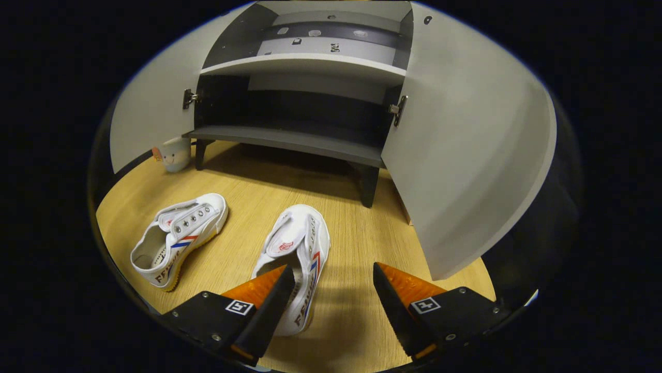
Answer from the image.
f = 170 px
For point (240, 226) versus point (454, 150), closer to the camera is point (454, 150).
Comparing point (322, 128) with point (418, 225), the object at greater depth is point (322, 128).
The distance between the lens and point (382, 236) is 299 millimeters.
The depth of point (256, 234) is 243 millimeters.
